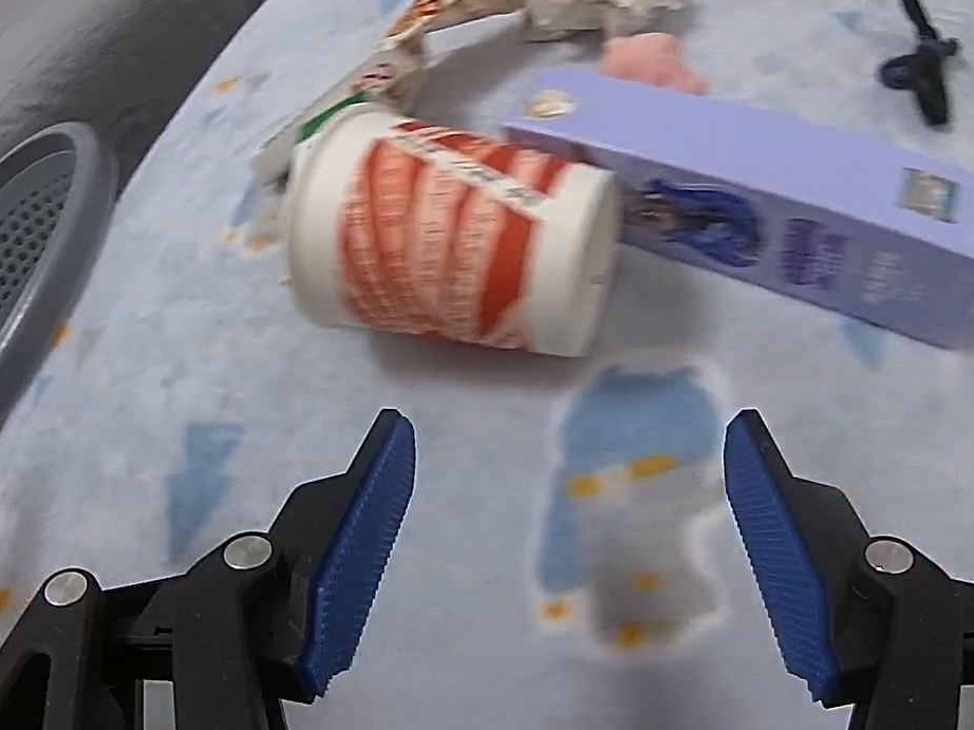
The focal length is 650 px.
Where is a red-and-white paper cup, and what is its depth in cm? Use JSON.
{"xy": [461, 245], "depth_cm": 16.2}
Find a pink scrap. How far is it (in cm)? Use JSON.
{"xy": [651, 60], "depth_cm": 22.2}
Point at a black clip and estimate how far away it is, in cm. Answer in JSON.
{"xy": [920, 66], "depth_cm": 23.1}
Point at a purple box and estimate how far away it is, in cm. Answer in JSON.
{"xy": [778, 203], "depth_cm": 16.7}
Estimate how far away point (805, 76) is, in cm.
25.4
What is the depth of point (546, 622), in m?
0.153
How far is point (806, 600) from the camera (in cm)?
7.3
